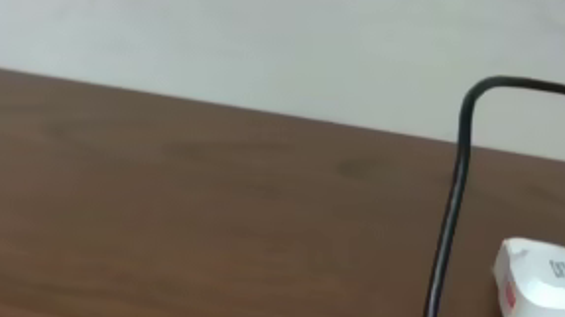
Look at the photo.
Tell me how far into the scene the spot at pixel x=548, y=130 sits, measured from the camera. -> 59.6 cm
distance from camera to the spot at pixel x=223, y=300? -> 37.1 cm
How far off is the spot at pixel x=497, y=308 from whoever took this picture? -> 38.1 cm
Tell me how far into the scene the spot at pixel x=390, y=314 sits, measured from the camera. -> 36.9 cm
what is distance of the spot at pixel x=319, y=34 to the camera -> 58.9 cm
Where along the depth axis is the spot at pixel x=313, y=8, counting from the camera? -> 58.0 cm
How far is the spot at pixel x=223, y=300 away from the spot at pixel x=313, y=8? -> 30.5 cm
